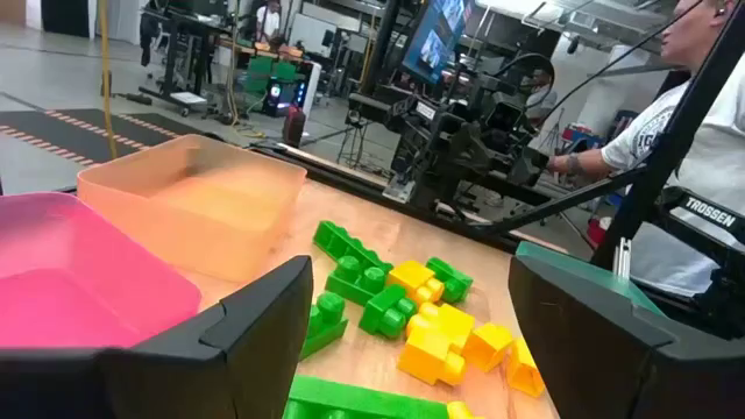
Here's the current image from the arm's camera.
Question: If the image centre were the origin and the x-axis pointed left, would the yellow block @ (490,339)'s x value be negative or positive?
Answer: negative

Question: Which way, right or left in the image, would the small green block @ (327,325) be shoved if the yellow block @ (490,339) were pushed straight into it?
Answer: left

